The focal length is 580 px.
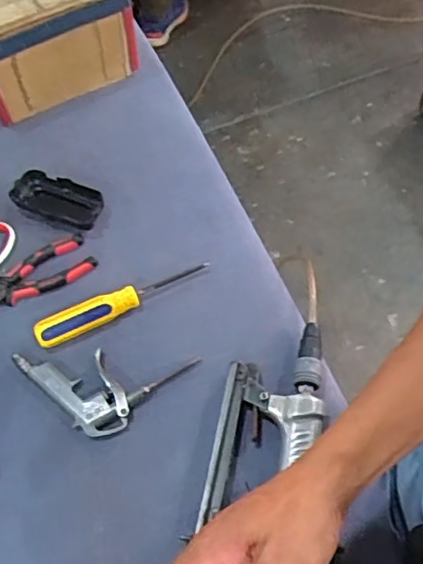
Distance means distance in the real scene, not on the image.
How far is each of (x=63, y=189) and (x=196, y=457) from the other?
36.5 centimetres

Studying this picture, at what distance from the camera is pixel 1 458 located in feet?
1.820

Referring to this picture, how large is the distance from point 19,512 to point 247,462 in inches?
8.65

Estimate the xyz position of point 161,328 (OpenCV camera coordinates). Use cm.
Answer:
(-5.4, 5.2, 62.9)

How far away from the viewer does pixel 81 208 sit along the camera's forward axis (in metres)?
0.706

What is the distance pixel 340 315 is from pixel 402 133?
23.70 inches

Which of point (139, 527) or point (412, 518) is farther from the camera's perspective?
point (139, 527)

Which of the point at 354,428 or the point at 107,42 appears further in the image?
the point at 107,42

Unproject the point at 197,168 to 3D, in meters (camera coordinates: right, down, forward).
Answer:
(-0.018, -0.146, 0.751)

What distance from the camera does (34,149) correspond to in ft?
2.396

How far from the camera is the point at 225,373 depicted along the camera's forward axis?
1.972 ft

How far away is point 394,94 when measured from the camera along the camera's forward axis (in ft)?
5.890

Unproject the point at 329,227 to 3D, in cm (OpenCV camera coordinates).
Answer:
(32.1, -14.6, 157.6)

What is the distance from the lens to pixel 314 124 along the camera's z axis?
5.846 feet

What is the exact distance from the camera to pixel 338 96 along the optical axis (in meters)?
1.831

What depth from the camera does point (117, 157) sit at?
745 millimetres

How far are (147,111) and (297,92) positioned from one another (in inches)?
45.75

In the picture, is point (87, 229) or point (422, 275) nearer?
point (87, 229)

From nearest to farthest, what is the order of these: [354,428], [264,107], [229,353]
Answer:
[354,428] → [229,353] → [264,107]

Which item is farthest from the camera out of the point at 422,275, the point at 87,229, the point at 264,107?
the point at 264,107

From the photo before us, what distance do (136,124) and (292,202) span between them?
91.3 cm

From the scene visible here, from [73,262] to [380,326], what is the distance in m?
0.981

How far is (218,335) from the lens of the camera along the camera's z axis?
0.624m
